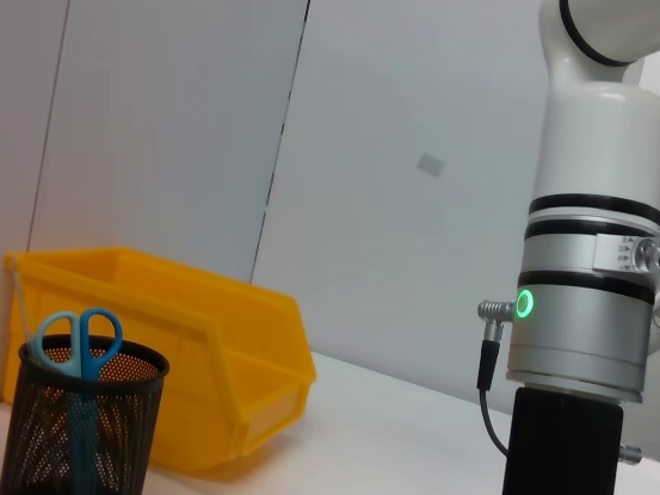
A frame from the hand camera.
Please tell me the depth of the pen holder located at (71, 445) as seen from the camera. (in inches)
15.0

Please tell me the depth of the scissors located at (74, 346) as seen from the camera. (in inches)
17.1

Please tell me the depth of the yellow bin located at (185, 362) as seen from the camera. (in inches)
19.4

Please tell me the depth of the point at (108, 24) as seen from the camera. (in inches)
23.2

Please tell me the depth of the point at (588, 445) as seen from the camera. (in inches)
13.1

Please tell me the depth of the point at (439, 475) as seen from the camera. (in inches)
24.1

